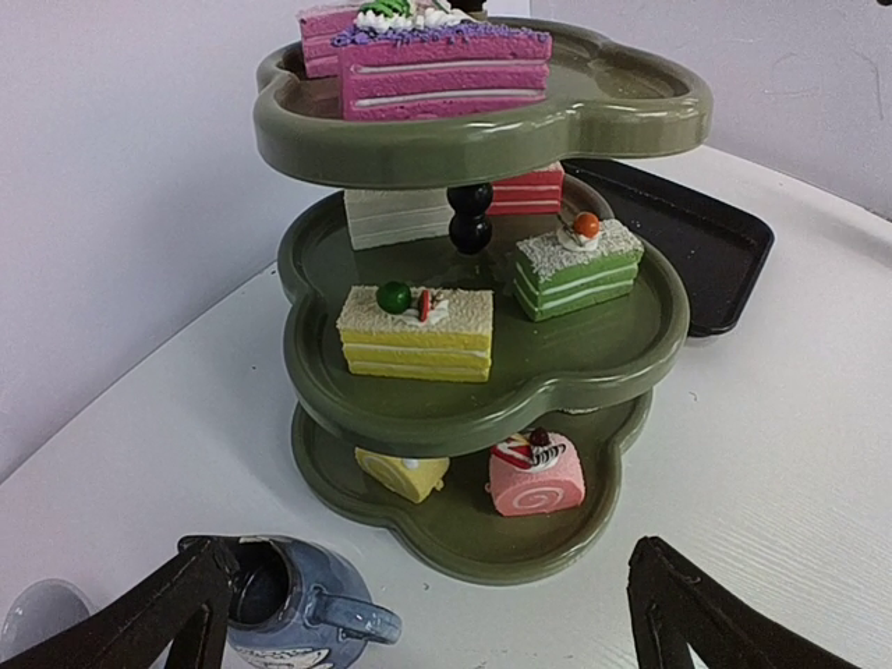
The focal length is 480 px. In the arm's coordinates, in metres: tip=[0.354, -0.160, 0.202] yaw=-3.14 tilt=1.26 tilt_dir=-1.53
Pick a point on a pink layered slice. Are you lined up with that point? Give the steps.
Pink layered slice: pixel (439, 71)
Going straight down, the gripper lands at: (471, 664)
Gap right in the picture ~ 0.010 m (measured parallel to the ground, though from here the point appears left of the landing spot)
Gap up in the picture ~ 0.126 m
Picture right, in the arm's axes = (cos(yaw), sin(yaw)) = (cos(-3.14), sin(-3.14)) = (-1.000, -0.002)
Picture up, in the arm's axes = (-sin(yaw), cos(yaw)) = (0.002, -1.000)
Move = gap right * picture right + gap up * picture up = 0.010 * (-1.000, -0.002) + 0.126 * (0.002, -1.000) = (-0.010, -0.126) m
New position = tip + move = (0.354, -0.160) + (-0.010, -0.126) = (0.344, -0.286) m
Length of the move = sqrt((-0.010)**2 + (-0.126)**2) = 0.126 m
Lined up (within 0.02 m)? 0.126 >= 0.02, so no
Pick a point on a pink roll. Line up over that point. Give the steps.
Pink roll: pixel (537, 475)
Going straight down, the gripper lands at: (471, 664)
Gap right in the picture ~ 0.044 m
Gap up in the picture ~ 0.101 m
Picture right, in the arm's axes = (cos(yaw), sin(yaw)) = (cos(-3.14), sin(-3.14)) = (-1.000, -0.002)
Picture up, in the arm's axes = (-sin(yaw), cos(yaw)) = (0.002, -1.000)
Move = gap right * picture right + gap up * picture up = 0.044 * (-1.000, -0.002) + 0.101 * (0.002, -1.000) = (-0.044, -0.101) m
New position = tip + move = (0.354, -0.160) + (-0.044, -0.101) = (0.310, -0.261) m
Length of the move = sqrt((-0.044)**2 + (-0.101)**2) = 0.110 m
Already lined up (within 0.02 m)? 0.110 >= 0.02, so no
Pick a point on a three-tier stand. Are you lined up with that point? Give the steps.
Three-tier stand: pixel (488, 140)
Going straight down, the gripper lands at: (471, 664)
Gap right in the picture ~ 0.021 m
Gap up in the picture ~ 0.088 m
Picture right, in the arm's axes = (cos(yaw), sin(yaw)) = (cos(-3.14), sin(-3.14)) = (-1.000, -0.002)
Picture up, in the arm's axes = (-sin(yaw), cos(yaw)) = (0.002, -1.000)
Move = gap right * picture right + gap up * picture up = 0.021 * (-1.000, -0.002) + 0.088 * (0.002, -1.000) = (-0.021, -0.088) m
New position = tip + move = (0.354, -0.160) + (-0.021, -0.088) = (0.333, -0.248) m
Length of the move = sqrt((-0.021)**2 + (-0.088)**2) = 0.090 m
Lined up (within 0.02 m)? 0.090 >= 0.02, so no
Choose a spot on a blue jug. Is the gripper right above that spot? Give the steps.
Blue jug: pixel (296, 606)
Going straight down, the gripper lands at: (471, 664)
Gap right in the picture ~ -0.080 m
Gap up in the picture ~ 0.017 m
Picture right, in the arm's axes = (cos(yaw), sin(yaw)) = (cos(-3.14), sin(-3.14)) = (-1.000, -0.002)
Picture up, in the arm's axes = (-sin(yaw), cos(yaw)) = (0.002, -1.000)
Move = gap right * picture right + gap up * picture up = -0.080 * (-1.000, -0.002) + 0.017 * (0.002, -1.000) = (0.080, -0.017) m
New position = tip + move = (0.354, -0.160) + (0.080, -0.017) = (0.434, -0.177) m
Length of the move = sqrt(0.080**2 + (-0.017)**2) = 0.082 m
Lined up (within 0.02 m)? 0.082 >= 0.02, so no
